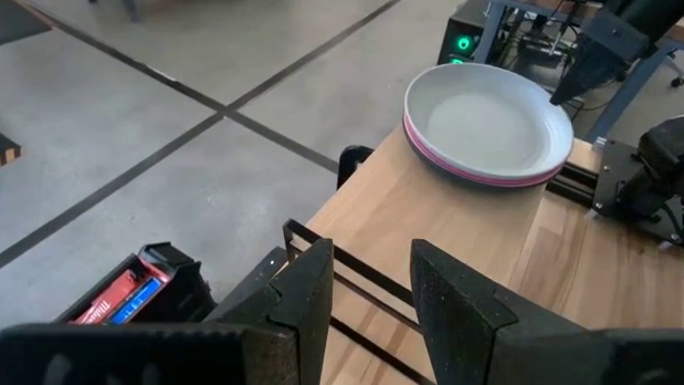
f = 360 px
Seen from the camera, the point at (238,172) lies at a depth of 1784 mm.
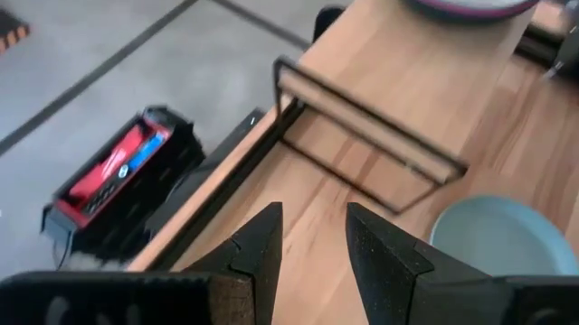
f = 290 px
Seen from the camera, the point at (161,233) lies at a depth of 381 mm.
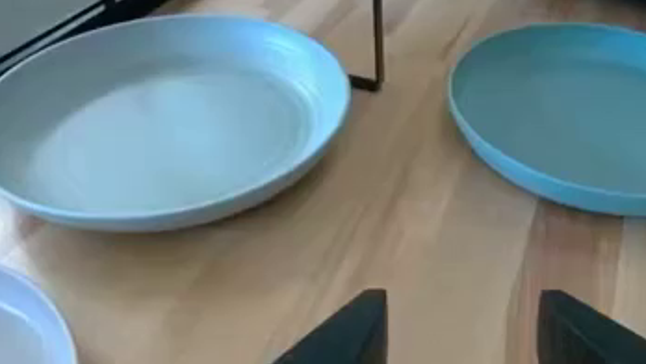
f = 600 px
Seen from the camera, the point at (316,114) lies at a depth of 349 mm.
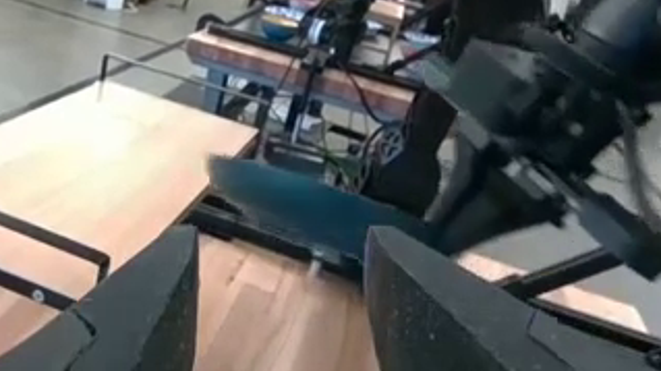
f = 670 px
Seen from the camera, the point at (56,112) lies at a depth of 625 mm.
